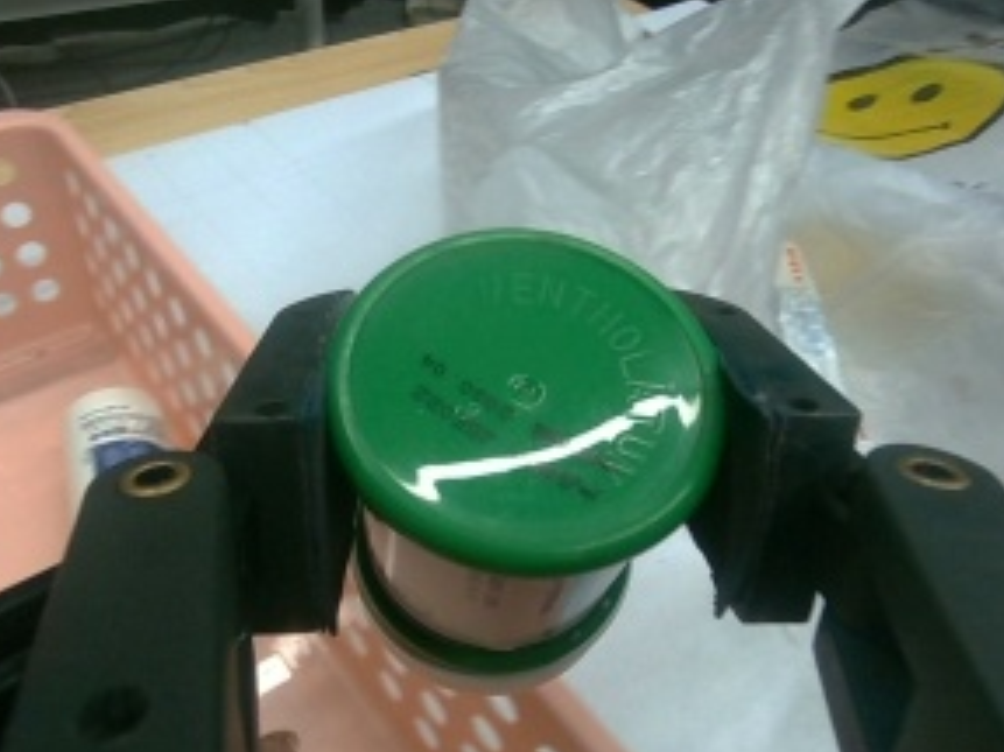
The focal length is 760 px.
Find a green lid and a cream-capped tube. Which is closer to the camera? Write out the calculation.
Green lid: at (522, 400), depth: about 6.9 cm
Cream-capped tube: at (113, 424), depth: about 22.4 cm
Depths: 6.9 < 22.4
Closer to the camera: green lid
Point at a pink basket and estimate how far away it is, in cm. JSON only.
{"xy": [19, 299], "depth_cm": 26.8}
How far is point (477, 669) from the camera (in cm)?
9.1
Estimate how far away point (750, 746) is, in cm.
21.5
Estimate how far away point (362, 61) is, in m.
0.508
